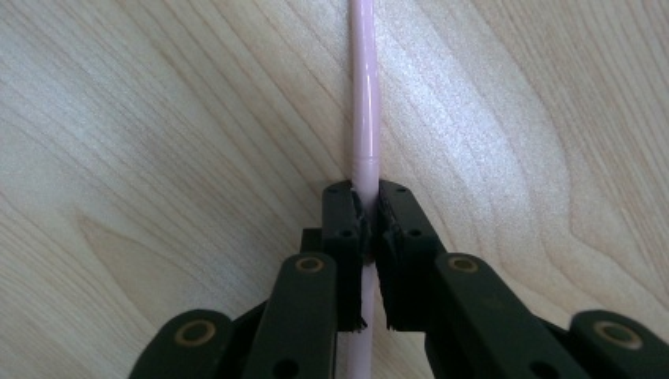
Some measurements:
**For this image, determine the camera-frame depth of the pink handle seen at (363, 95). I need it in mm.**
100 mm.

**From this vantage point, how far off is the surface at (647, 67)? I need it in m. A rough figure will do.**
Roughly 0.10 m.

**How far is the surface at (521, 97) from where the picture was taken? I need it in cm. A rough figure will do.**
Somewhere near 10 cm.

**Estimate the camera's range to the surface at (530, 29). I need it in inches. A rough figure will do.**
Looks like 4 in.

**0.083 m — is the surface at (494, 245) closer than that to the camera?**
no

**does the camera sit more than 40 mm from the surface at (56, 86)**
yes

